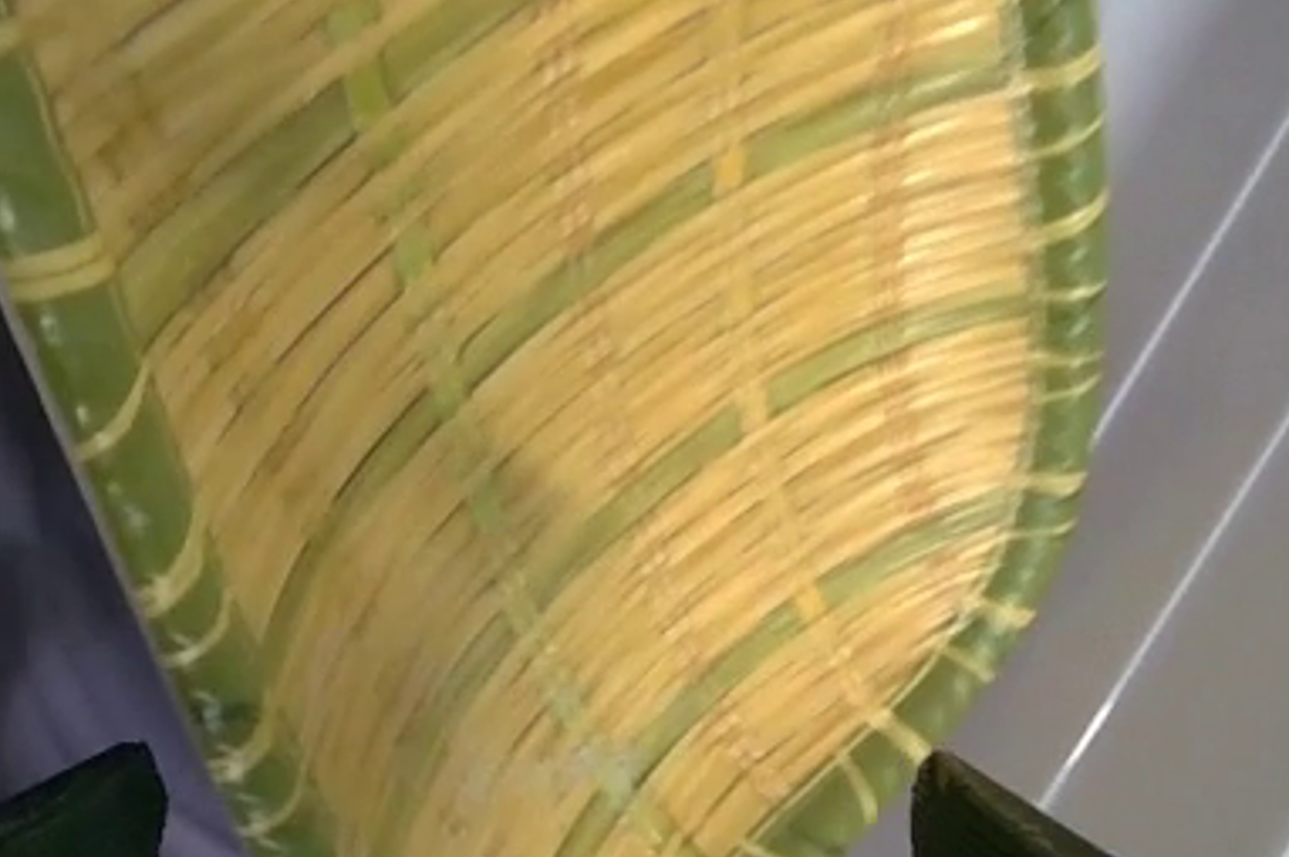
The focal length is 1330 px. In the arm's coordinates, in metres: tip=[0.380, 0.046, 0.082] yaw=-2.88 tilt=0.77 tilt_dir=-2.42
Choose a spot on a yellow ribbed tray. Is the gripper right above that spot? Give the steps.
Yellow ribbed tray: pixel (538, 220)
Spot straight below the gripper: (377, 651)
Error right in the image ≈ 0.031 m
Error up in the image ≈ 0.049 m
Image right, in the arm's axes = (cos(yaw), sin(yaw)) = (cos(-2.88), sin(-2.88)) = (-0.966, -0.259)
Image up, in the arm's axes = (-sin(yaw), cos(yaw)) = (0.259, -0.966)
Move = error right × image right + error up × image up = 0.031 × (-0.966, -0.259) + 0.049 × (0.259, -0.966) = (-0.017, -0.055) m
Target = tip + move = (0.380, 0.046) + (-0.017, -0.055) = (0.363, -0.009) m
Distance to move = √((-0.017)² + (-0.055)²) = 0.058 m
Lined up (within 0.02 m)? 0.058 ≥ 0.02, so no
